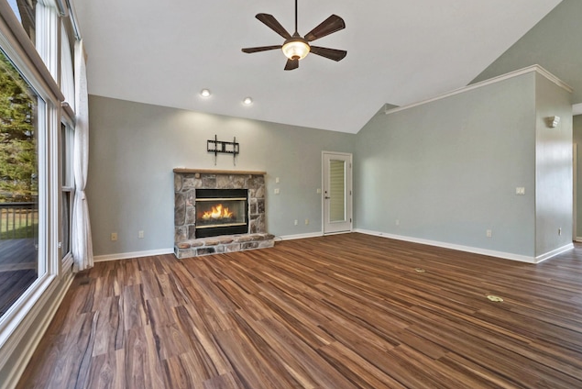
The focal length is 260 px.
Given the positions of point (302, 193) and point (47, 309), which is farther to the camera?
point (302, 193)

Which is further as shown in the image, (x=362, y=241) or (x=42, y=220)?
(x=362, y=241)

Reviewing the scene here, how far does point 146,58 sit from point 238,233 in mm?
3369

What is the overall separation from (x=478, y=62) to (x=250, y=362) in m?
6.57

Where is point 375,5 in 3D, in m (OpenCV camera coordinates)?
(1.21, -2.71, 3.73)

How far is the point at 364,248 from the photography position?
504 cm

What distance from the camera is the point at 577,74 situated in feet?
15.1

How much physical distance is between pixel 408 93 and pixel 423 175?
1.92 meters

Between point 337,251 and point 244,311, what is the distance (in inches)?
106

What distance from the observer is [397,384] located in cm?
147

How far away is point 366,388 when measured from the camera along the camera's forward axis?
145cm

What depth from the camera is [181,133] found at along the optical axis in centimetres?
478

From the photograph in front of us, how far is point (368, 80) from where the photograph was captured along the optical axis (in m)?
5.23

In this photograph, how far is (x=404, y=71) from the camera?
5.14 m

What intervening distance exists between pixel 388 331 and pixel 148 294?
2.41 metres

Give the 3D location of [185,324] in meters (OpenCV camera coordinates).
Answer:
(-0.87, 1.07, 2.15)

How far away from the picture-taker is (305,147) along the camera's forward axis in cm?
621

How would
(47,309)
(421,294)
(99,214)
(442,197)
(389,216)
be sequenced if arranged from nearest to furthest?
(47,309), (421,294), (99,214), (442,197), (389,216)

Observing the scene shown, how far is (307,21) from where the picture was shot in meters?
3.74

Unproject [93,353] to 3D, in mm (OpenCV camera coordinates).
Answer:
(-1335, 1072, 1758)

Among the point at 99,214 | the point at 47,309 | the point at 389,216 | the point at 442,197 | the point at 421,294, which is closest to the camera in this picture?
the point at 47,309

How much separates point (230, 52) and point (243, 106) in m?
1.23

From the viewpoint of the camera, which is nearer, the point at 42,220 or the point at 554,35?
the point at 42,220
